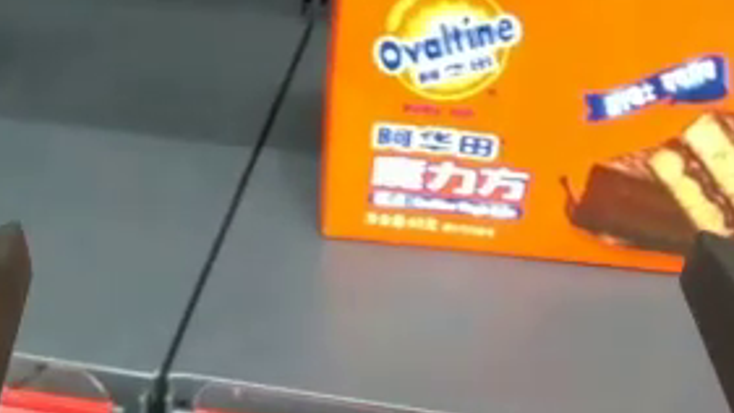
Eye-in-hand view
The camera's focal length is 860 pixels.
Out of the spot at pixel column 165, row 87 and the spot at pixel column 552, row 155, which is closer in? spot at pixel column 552, row 155
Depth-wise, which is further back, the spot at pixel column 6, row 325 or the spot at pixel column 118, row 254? spot at pixel column 118, row 254
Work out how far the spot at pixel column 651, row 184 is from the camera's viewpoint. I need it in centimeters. 27.3
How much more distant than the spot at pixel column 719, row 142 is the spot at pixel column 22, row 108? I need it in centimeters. 9.3
